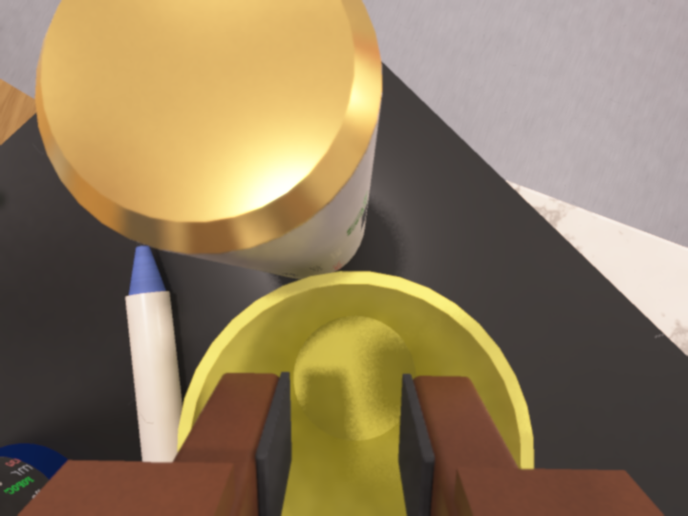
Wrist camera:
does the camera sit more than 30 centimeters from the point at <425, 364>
no
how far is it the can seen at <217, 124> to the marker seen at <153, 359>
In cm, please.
14.4 centimeters
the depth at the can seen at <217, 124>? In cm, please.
5.7 centimeters
